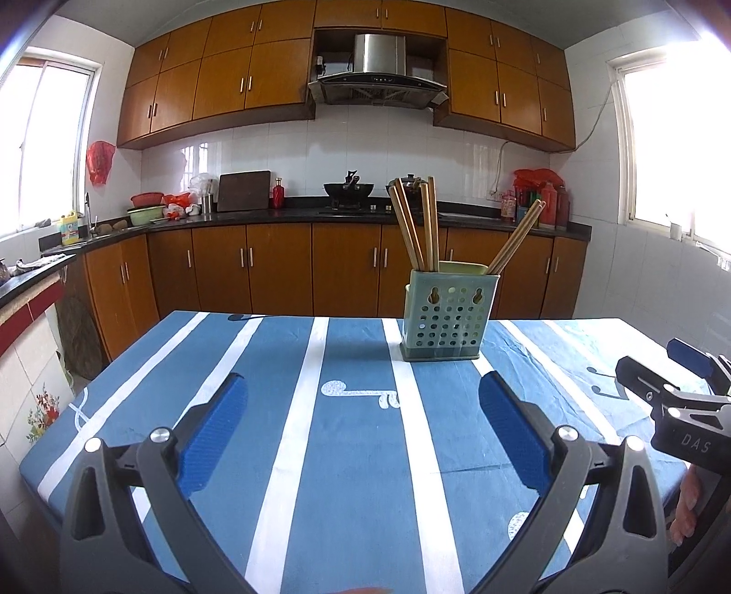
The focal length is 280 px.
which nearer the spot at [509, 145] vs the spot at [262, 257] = the spot at [262, 257]
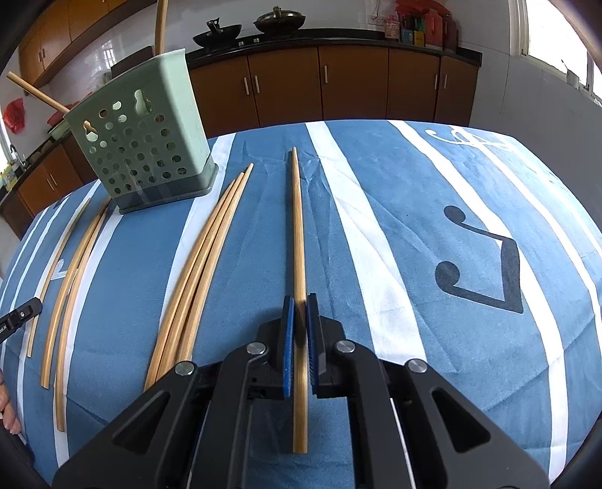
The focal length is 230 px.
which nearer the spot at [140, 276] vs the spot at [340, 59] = the spot at [140, 276]
